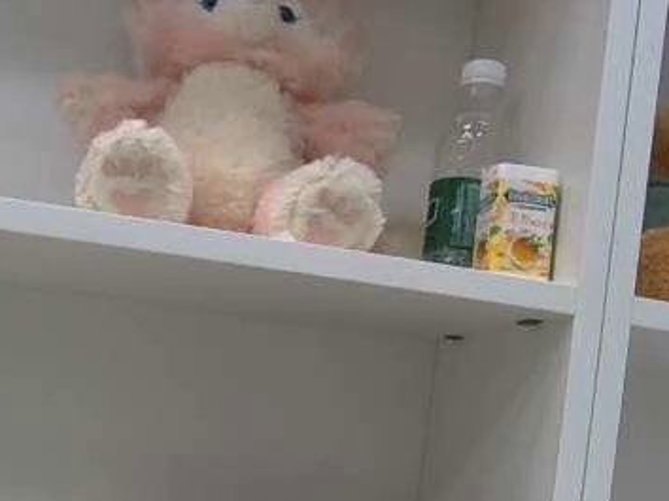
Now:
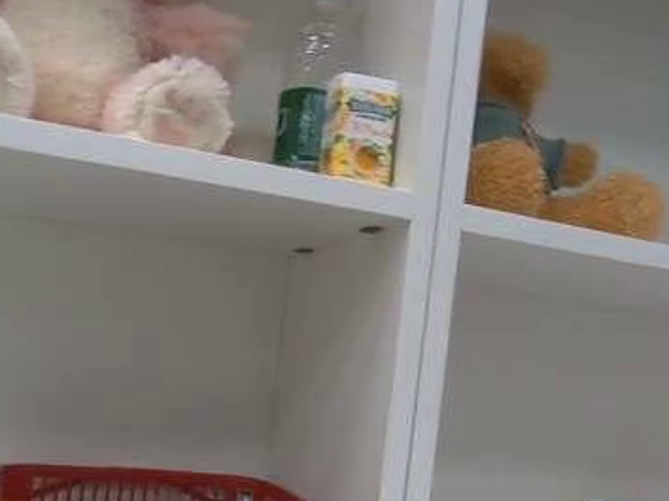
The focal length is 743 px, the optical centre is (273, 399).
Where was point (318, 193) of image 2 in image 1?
[472, 290]
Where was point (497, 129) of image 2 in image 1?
out of view
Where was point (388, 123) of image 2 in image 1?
[548, 213]
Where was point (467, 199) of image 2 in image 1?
[638, 291]
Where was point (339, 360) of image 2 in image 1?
[492, 456]
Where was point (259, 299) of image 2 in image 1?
[406, 387]
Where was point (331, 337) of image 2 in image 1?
[483, 431]
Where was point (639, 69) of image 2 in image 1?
out of view
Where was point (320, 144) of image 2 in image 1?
[474, 235]
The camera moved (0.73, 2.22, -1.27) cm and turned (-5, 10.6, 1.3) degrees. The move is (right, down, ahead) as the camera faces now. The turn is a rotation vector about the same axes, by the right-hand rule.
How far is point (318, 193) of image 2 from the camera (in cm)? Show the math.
In image 1: (472, 290)
Lens distortion: small
Corrected for the turn = (472, 290) rotated by (5, -10.6, -1.3) degrees = (329, 224)
Shift in y = 224 - 193 = 31 px
Pixels from centre = 224 - 399 = -175 px
Depth = (focal length * move down - pixels from centre * move ahead) / shift = (743 * 2.22 - (-175) * (-1.27)) / 31 = (1649.46 - 222.25) / 31 = 1427.21 / 31 = 46.0 cm
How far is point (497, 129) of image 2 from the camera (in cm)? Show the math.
In image 1: out of view, so can't triangulate
Depth ≈ 62.8 cm
